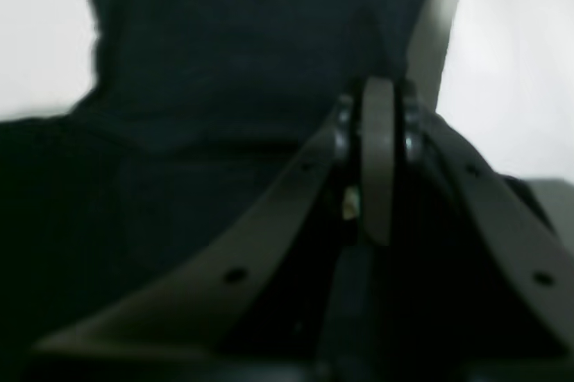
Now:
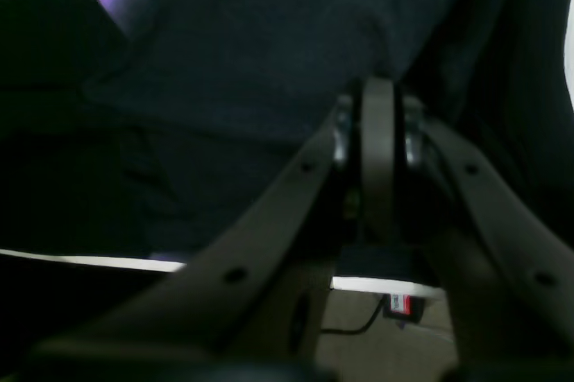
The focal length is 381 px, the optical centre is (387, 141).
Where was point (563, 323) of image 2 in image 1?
on the gripper
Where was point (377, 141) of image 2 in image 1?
moved
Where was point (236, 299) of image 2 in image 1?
on the gripper
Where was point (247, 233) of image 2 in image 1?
on the gripper
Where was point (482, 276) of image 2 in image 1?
on the gripper
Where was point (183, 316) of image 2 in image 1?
on the gripper
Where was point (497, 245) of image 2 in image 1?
on the gripper
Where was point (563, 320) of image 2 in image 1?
on the gripper
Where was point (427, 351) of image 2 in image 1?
out of view
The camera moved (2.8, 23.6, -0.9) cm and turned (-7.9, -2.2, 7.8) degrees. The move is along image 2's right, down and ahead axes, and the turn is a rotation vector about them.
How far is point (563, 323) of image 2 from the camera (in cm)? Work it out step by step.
Same point in image 1: it moves with the camera, so can't triangulate
Depth: about 5.0 cm
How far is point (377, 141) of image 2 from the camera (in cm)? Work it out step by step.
Same point in image 1: it moved, so can't triangulate
Depth: about 9.4 cm
